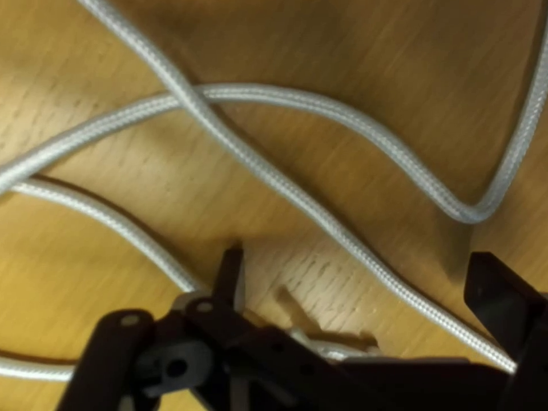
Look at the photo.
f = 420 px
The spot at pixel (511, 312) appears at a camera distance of 13.0 cm.
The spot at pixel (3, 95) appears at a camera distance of 13.6 cm.
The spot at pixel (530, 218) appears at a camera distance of 16.3 cm.
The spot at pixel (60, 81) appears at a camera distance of 13.7 cm.
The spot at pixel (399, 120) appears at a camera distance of 14.9 cm.
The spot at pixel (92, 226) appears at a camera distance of 14.9 cm.
